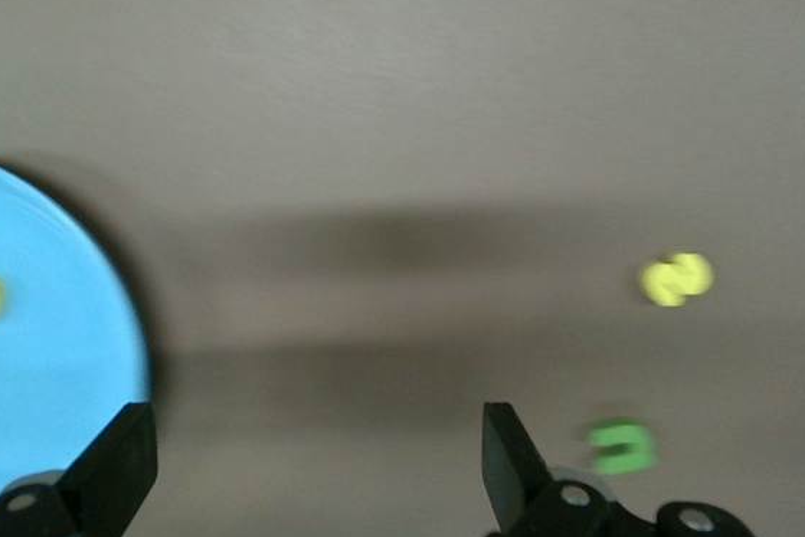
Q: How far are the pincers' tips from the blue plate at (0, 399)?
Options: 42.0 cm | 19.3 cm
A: 19.3 cm
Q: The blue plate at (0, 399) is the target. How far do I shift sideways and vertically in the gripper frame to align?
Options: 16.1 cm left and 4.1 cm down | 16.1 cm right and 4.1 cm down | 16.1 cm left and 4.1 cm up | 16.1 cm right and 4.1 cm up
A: 16.1 cm left and 4.1 cm down
